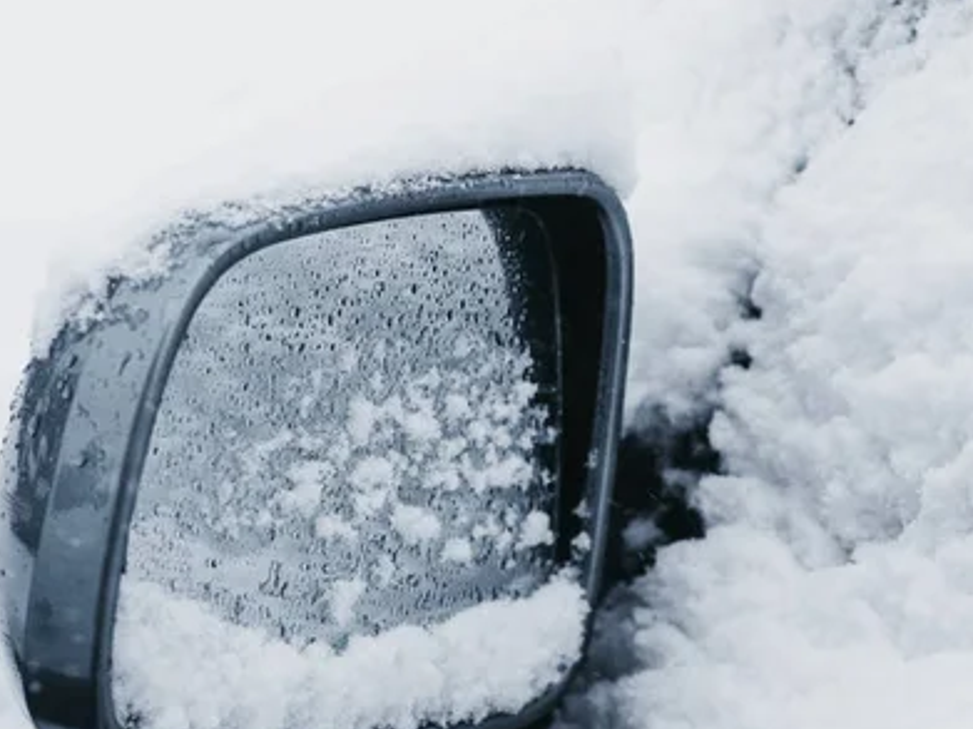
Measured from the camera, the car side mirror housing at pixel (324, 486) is 0.80 metres away.
